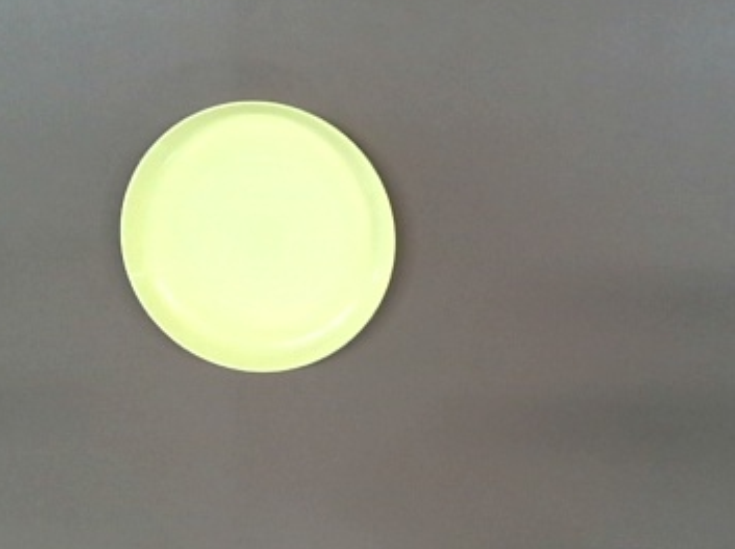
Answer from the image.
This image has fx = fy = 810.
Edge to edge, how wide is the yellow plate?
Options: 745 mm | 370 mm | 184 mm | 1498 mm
184 mm

